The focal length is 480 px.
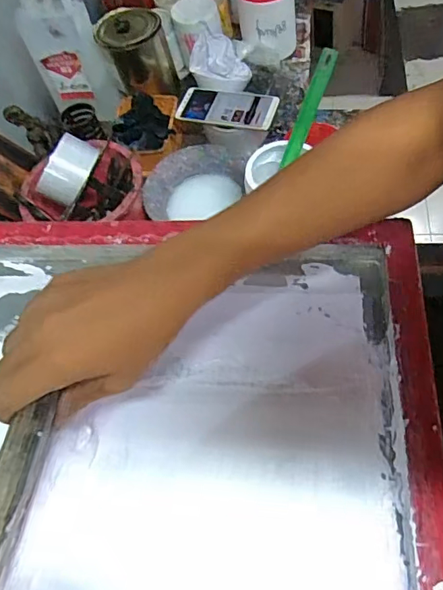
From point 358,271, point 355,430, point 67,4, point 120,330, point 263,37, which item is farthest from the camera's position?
point 263,37

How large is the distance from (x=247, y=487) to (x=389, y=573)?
11.8cm

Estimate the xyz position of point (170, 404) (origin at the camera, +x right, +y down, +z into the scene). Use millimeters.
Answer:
(-41, 91, 443)

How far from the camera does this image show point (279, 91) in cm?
81.9

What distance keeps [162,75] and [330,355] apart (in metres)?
0.607

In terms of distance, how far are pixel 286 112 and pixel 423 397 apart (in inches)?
22.66

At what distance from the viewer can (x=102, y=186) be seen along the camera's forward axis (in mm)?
650

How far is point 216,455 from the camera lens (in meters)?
0.420

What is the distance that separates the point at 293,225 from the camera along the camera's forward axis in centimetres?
33.0

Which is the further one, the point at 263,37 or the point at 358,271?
the point at 263,37

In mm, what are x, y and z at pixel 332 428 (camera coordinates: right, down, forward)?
(95, 109, 414)

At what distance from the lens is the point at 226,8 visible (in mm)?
865

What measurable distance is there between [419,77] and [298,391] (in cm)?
184.0

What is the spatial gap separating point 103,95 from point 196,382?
1.903 ft

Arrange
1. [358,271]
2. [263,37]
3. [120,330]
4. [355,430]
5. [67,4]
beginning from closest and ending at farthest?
[120,330], [355,430], [358,271], [67,4], [263,37]

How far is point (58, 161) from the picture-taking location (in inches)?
23.58

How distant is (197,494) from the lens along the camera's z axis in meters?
0.410

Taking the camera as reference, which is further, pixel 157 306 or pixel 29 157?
pixel 29 157

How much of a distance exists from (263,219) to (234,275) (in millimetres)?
44

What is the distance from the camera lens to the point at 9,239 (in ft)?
1.702

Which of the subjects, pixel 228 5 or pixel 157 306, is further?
pixel 228 5

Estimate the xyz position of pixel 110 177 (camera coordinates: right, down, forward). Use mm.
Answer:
(-144, -160, 646)

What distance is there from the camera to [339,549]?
37.6 cm
